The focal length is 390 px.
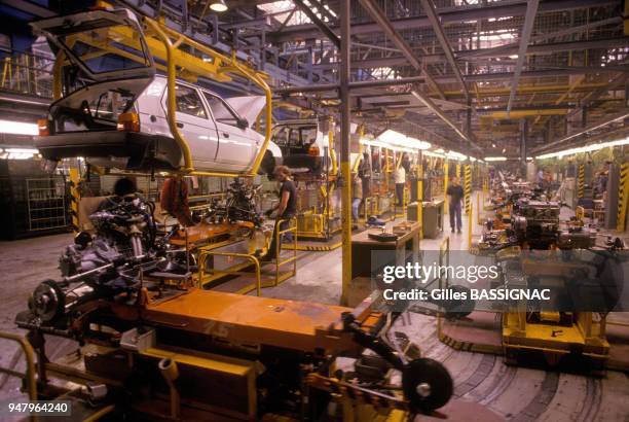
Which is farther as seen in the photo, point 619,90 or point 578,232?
point 619,90

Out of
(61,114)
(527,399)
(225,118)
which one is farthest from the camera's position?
(225,118)

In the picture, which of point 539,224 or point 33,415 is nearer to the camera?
point 33,415

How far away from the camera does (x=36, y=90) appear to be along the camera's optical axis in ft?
34.6

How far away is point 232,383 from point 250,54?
708 cm

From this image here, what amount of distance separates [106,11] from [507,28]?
8.32 meters

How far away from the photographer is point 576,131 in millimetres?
13438

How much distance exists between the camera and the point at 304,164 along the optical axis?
1059 centimetres

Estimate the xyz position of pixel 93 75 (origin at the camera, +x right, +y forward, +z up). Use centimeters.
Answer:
(-249, 440, 152)

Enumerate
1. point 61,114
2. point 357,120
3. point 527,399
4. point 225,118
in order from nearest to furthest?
point 527,399 < point 61,114 < point 225,118 < point 357,120

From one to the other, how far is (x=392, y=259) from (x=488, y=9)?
170 inches

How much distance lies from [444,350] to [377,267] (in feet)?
5.42

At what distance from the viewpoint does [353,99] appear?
29.3 feet

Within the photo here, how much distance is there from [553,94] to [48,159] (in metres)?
15.1

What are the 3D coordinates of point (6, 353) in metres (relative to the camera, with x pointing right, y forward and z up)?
(-3.58, 4.55, -1.65)

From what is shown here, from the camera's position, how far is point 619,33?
318 inches

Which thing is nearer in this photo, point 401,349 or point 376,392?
point 376,392

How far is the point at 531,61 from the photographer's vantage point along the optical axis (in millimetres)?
10867

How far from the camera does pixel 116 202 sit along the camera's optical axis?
4.23 metres

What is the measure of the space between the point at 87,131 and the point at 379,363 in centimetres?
366

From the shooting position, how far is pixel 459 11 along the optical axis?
6387 millimetres

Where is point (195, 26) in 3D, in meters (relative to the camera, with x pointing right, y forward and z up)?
(-1.94, 6.41, 3.02)

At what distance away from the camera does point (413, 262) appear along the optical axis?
6828 millimetres
